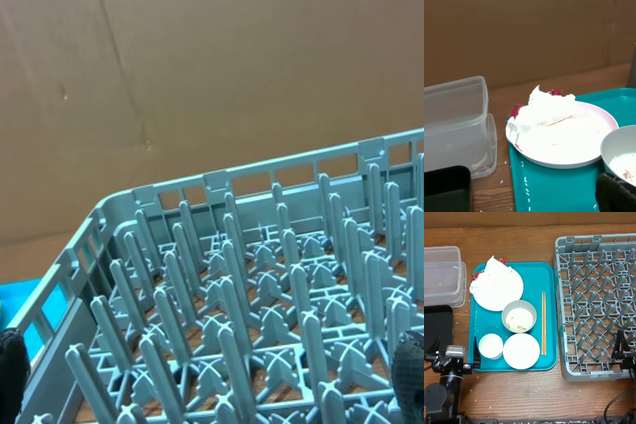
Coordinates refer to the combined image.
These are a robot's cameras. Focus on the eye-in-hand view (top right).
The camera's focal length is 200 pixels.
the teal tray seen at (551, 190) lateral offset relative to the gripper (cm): right: 7
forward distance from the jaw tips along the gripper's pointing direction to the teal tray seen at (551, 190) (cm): 13
